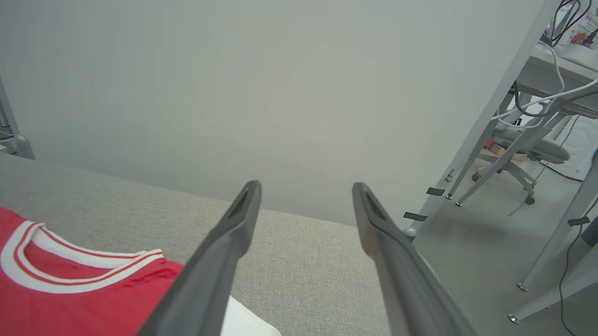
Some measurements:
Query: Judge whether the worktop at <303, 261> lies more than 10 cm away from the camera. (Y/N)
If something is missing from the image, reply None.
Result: Y
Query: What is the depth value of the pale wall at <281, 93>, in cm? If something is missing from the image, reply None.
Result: 51.0 cm
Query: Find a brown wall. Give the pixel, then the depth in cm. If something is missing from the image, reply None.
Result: None
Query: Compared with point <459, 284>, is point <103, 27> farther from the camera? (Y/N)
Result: N
